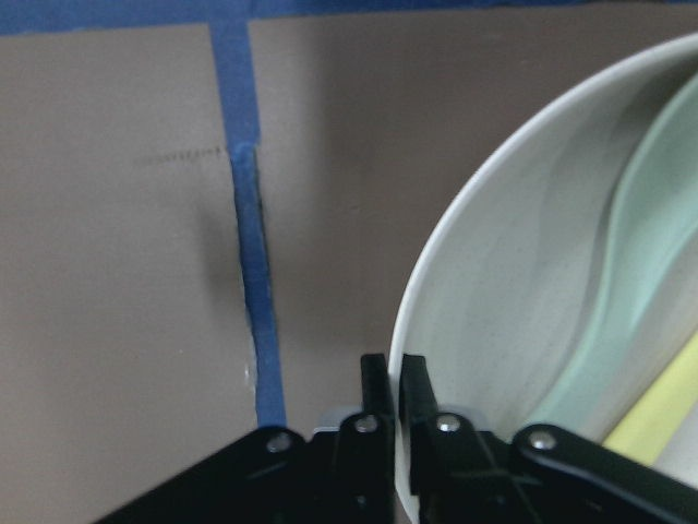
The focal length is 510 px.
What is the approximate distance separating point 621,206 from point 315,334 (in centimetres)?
10.5

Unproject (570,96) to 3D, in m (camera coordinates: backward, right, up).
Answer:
(-0.147, 0.062, 0.047)

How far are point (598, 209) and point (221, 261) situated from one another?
0.119m

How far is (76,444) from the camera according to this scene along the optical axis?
7.11 inches

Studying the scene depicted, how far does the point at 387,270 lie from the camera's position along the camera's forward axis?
0.166m

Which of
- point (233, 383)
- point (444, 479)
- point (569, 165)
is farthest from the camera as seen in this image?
point (233, 383)

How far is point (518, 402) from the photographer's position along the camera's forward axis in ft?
0.581

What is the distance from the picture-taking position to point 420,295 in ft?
0.516

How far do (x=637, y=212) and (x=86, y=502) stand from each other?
0.219 meters

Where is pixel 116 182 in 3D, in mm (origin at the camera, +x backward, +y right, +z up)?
(-148, -70, 22)

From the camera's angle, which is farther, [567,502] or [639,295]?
[639,295]

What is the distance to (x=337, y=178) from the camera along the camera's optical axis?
0.154 m

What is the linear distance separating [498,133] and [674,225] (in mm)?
65

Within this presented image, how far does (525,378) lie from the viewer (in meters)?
0.176

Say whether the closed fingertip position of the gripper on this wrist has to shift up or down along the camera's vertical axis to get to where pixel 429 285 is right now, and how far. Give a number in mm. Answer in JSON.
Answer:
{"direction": "up", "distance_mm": 31}

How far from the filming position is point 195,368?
17.4 centimetres

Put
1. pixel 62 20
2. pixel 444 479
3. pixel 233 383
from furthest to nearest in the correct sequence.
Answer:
pixel 233 383, pixel 62 20, pixel 444 479

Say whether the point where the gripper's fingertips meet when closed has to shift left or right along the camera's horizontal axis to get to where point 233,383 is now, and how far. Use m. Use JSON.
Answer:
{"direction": "left", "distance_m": 0.055}

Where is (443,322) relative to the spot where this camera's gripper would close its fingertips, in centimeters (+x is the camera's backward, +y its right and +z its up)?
(-0.6, 1.6, 1.8)

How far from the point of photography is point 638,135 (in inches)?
5.96

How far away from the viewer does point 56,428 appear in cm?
17.7

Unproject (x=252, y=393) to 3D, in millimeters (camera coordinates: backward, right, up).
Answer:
(-180, -37, -47)

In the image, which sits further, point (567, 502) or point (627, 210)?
point (627, 210)

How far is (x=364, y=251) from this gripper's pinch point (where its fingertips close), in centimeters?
4.3

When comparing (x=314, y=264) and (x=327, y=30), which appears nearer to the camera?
(x=327, y=30)

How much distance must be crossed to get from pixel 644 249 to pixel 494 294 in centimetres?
5.0

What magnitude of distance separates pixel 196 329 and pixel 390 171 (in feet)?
0.266
